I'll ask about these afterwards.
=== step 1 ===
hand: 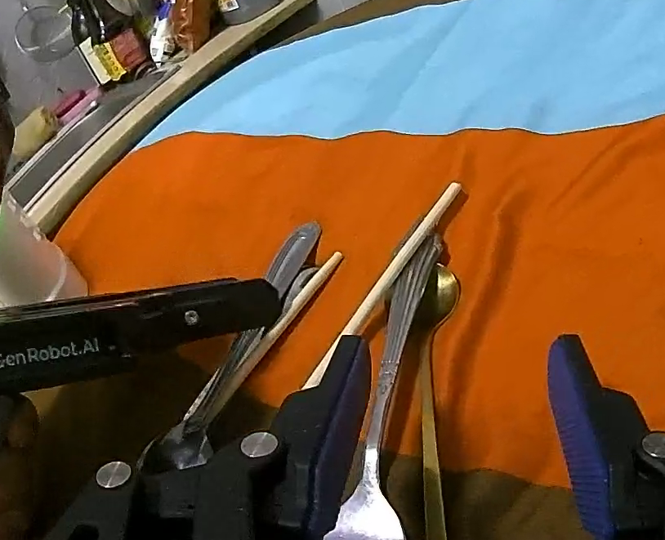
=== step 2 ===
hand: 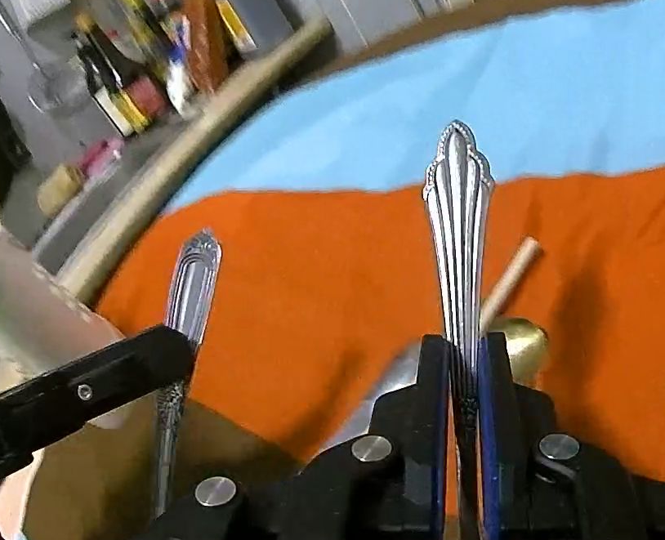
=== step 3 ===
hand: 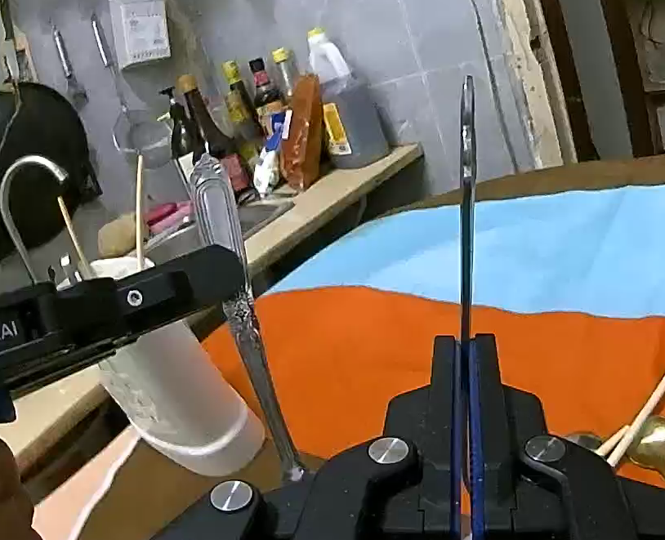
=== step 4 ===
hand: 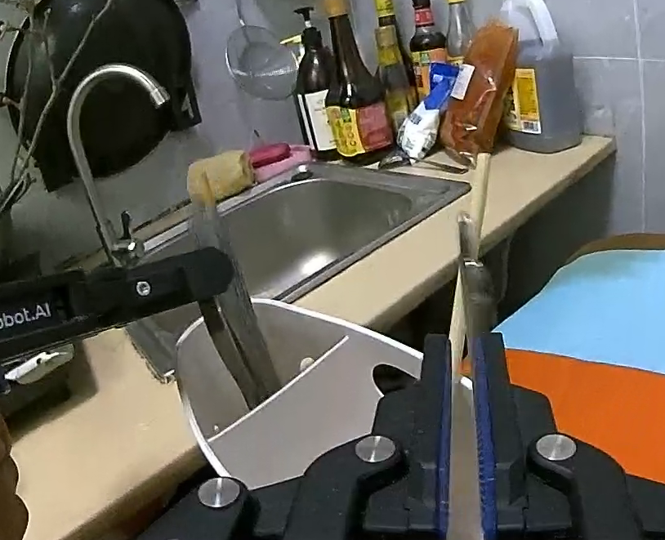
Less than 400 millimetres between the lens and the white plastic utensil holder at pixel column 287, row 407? yep
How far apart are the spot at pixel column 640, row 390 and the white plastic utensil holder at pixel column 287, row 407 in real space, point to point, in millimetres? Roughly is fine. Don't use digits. one hundred ninety-nine millimetres
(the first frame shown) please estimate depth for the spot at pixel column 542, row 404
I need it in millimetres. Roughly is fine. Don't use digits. one hundred thirty-three millimetres
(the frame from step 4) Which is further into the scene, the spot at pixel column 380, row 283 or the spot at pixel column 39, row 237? the spot at pixel column 39, row 237
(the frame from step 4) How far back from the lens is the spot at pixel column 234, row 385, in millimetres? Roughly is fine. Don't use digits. two hundred twenty-eight millimetres
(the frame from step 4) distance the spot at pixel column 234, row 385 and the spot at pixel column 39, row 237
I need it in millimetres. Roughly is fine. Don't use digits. six hundred thirty-one millimetres
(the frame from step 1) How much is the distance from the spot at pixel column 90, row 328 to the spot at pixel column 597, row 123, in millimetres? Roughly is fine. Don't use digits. two hundred seventeen millimetres
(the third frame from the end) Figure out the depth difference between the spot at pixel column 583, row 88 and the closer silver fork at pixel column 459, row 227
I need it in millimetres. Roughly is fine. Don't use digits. one hundred twelve millimetres
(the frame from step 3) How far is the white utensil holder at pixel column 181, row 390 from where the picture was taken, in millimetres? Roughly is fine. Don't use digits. two hundred eighty-nine millimetres
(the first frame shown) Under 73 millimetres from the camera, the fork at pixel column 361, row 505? nope
